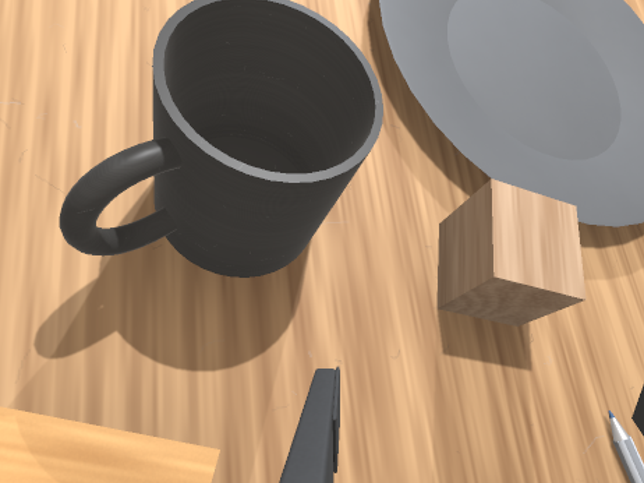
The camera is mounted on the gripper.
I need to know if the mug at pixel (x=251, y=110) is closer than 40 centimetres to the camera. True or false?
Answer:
True.
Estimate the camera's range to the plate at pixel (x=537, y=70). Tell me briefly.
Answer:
About 34.2 centimetres.
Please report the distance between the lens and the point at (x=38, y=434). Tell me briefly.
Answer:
Looks like 14.4 centimetres.
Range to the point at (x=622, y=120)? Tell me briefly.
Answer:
About 35.0 centimetres.
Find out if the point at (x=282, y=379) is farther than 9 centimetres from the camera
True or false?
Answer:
True.
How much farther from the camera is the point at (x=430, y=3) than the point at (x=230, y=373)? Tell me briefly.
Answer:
Close to 12.0 centimetres.
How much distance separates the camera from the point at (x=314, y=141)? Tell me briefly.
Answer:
Somewhere near 22.5 centimetres.
